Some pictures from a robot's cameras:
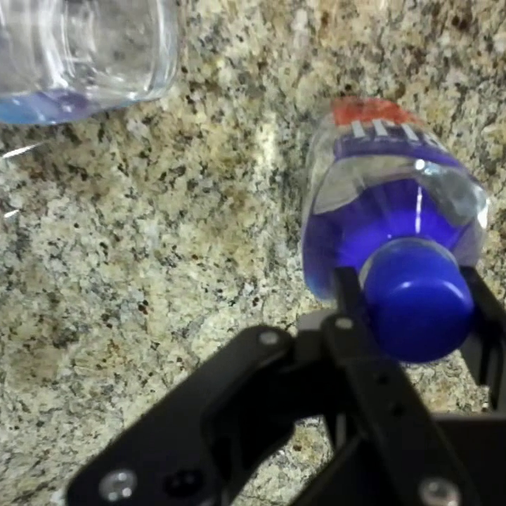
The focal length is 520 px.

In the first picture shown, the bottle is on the right.
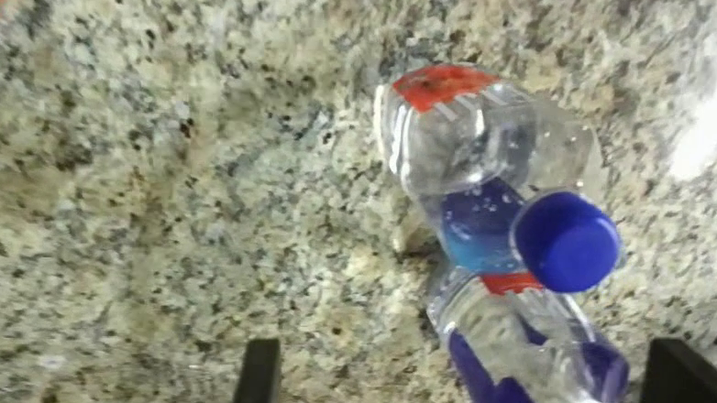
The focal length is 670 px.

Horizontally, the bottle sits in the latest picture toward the right.
